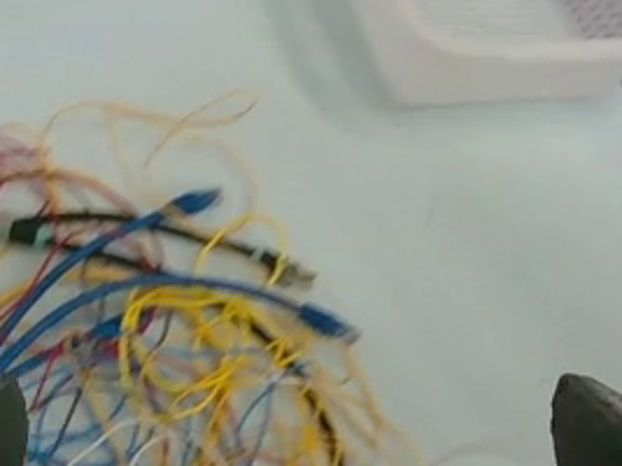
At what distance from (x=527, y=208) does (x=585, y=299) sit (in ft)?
0.26

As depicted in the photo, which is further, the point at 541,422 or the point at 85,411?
the point at 541,422

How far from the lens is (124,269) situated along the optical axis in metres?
0.54

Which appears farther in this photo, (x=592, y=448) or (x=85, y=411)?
(x=85, y=411)

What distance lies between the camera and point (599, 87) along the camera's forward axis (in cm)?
72.8

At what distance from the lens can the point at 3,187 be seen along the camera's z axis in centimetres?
54.7

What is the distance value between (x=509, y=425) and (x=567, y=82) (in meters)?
0.28

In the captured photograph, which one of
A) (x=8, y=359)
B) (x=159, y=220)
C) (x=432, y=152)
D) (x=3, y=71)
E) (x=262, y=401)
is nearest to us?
(x=8, y=359)

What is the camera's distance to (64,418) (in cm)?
48.2

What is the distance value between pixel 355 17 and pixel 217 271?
0.26 m

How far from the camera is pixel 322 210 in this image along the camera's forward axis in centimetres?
61.3

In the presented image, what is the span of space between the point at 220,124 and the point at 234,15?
0.344 feet

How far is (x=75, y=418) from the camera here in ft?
1.59

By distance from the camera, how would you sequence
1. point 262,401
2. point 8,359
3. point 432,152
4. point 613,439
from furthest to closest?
point 432,152 → point 262,401 → point 8,359 → point 613,439

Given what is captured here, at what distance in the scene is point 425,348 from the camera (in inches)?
22.86

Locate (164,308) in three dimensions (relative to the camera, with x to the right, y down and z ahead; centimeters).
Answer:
(-8.7, 4.5, 53.4)

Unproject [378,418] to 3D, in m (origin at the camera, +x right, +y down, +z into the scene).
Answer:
(0.040, 0.112, 0.543)

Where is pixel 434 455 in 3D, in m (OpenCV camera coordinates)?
(0.074, 0.134, 0.541)

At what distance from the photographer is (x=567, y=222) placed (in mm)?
676

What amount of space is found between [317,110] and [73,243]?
0.21 meters

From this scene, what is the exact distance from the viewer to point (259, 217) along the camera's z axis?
594 mm

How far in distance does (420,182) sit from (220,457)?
0.844ft
